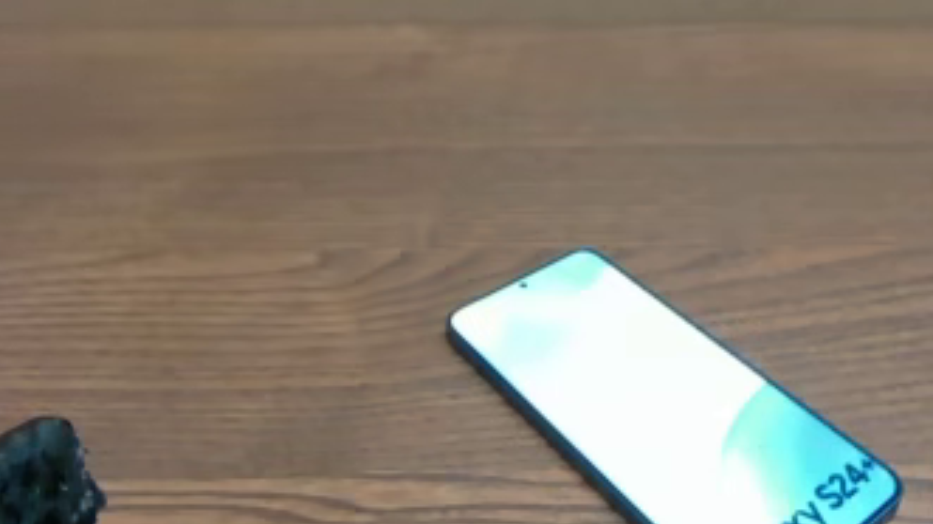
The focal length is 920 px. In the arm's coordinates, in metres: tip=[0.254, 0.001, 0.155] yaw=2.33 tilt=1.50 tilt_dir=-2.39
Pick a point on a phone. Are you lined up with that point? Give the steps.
Phone: pixel (675, 435)
Spot straight below the gripper: below the picture
Offset right in the picture ≈ 0.048 m
Offset up in the picture ≈ 0.148 m
Picture right, in the arm's axes = (cos(yaw), sin(yaw)) = (cos(2.33), sin(2.33)) = (-0.688, 0.725)
Picture up, in the arm's axes = (-sin(yaw), cos(yaw)) = (-0.725, -0.688)
Move = offset right · picture right + offset up · picture up = 0.048 · (-0.688, 0.725) + 0.148 · (-0.725, -0.688) = (-0.140, -0.067) m
Target = tip + move = (0.254, 0.001) + (-0.140, -0.067) = (0.114, -0.066) m
Length of the move = √((-0.140)² + (-0.067)²) = 0.155 m
Lined up (within 0.02 m)? 0.155 ≥ 0.02, so no
